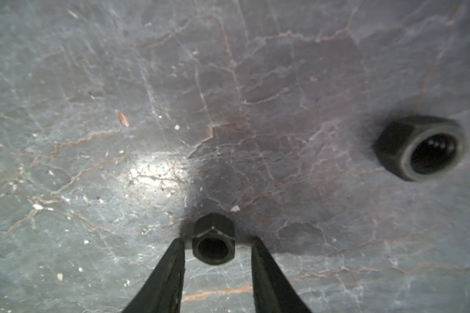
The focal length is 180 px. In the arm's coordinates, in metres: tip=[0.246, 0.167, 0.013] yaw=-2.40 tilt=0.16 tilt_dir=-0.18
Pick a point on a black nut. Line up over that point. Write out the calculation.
Black nut: pixel (213, 231)
Where the gripper would land: (215, 250)
Gap right in the picture ≈ 0.000 m
Gap up in the picture ≈ 0.019 m
Picture right, in the arm's axes = (cos(yaw), sin(yaw)) = (cos(-2.40), sin(-2.40)) = (-0.737, -0.675)
Picture up, in the arm's axes = (-sin(yaw), cos(yaw)) = (0.675, -0.737)
Move = gap right * picture right + gap up * picture up = 0.000 * (-0.737, -0.675) + 0.019 * (0.675, -0.737) = (0.013, -0.014) m
Goal = tip + move = (0.246, 0.167) + (0.013, -0.014) = (0.259, 0.153) m
Distance to move = sqrt(0.013^2 + (-0.014)^2) = 0.019 m
Lined up before moving (within 0.02 m)? 0.019 < 0.02, so yes
